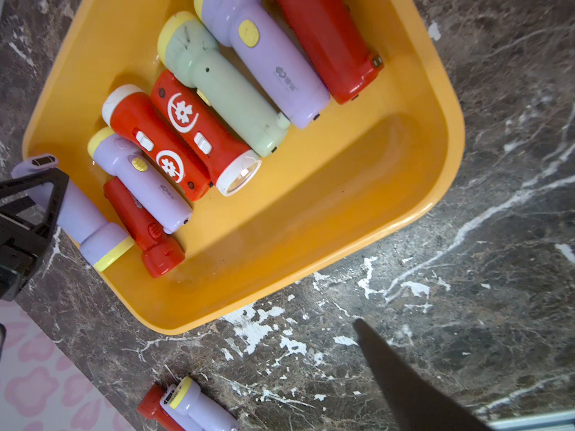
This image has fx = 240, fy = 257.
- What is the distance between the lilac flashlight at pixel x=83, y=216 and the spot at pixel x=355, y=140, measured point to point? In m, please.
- 0.278 m
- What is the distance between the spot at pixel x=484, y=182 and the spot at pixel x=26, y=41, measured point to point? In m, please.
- 0.559 m
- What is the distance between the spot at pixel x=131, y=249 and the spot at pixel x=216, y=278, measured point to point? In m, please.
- 0.109 m
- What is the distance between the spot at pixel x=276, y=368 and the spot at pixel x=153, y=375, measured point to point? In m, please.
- 0.228 m
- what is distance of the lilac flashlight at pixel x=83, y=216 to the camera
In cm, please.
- 23.5 cm
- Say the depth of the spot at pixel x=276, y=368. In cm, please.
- 31.1 cm
